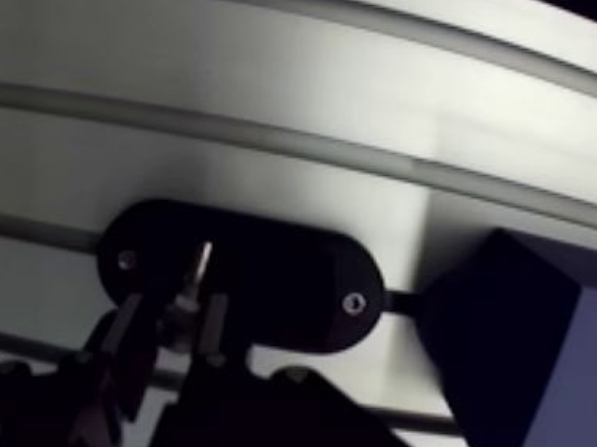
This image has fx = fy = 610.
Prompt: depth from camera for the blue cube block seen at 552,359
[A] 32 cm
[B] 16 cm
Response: B

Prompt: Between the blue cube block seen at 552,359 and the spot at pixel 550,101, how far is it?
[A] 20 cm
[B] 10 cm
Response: B

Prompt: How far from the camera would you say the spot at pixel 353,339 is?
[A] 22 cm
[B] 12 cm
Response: A

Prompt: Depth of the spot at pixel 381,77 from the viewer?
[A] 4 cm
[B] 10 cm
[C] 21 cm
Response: C

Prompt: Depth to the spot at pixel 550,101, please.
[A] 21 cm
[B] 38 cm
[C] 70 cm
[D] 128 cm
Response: A

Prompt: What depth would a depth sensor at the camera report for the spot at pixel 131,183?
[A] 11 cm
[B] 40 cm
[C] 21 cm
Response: C

